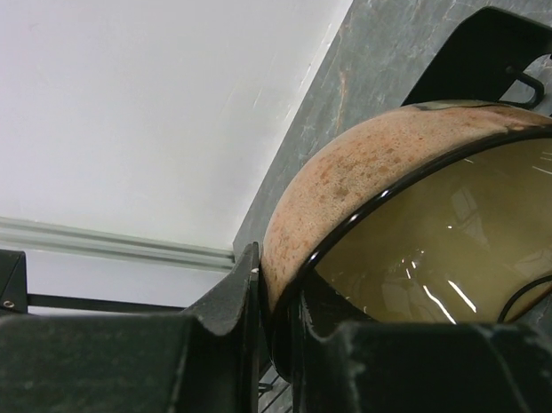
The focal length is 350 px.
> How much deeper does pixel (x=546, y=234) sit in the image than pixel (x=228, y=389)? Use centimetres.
8.6 cm
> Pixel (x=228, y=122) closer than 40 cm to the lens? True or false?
False
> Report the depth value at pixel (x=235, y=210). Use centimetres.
59.6 cm
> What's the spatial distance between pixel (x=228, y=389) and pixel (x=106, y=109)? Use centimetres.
46.7 cm
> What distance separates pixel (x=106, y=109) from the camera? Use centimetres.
44.8 cm
